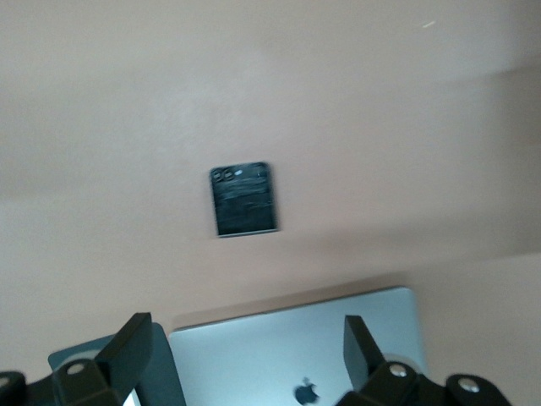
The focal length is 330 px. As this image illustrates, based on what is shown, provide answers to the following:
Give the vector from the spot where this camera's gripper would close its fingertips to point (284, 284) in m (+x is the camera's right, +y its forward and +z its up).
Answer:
(0.025, 0.238, -0.039)

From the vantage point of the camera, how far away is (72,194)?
15.82 inches

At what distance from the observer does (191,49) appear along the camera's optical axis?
379 mm

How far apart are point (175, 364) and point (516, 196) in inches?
18.04

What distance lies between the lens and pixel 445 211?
0.385 m

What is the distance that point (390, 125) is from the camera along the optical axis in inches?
14.88

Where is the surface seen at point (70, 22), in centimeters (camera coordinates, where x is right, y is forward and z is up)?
(-23.8, 38.1, 21.4)

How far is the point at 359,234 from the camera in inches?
15.43

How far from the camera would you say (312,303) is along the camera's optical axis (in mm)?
400

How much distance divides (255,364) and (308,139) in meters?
0.282

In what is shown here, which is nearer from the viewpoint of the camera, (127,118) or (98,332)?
(127,118)

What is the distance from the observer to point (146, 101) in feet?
1.269

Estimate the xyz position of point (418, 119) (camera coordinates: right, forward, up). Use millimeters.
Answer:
(169, 376, 98)

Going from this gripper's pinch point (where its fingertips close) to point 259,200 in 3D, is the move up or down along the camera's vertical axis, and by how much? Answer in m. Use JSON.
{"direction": "up", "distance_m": 0.064}

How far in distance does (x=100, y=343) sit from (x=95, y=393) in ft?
1.263

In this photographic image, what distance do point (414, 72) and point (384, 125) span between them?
0.224 ft

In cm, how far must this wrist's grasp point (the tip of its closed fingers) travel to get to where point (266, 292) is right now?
24.4

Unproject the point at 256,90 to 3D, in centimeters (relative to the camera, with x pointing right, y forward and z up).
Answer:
(-1.9, 38.0, 13.2)

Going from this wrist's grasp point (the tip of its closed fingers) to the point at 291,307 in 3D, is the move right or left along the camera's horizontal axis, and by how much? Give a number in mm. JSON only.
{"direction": "right", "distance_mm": 34}

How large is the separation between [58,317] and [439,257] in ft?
1.592

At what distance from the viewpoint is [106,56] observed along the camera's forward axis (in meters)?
0.384

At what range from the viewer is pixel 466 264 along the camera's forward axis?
0.390 metres

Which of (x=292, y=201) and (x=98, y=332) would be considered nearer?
(x=292, y=201)

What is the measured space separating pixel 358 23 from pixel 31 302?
1.735ft
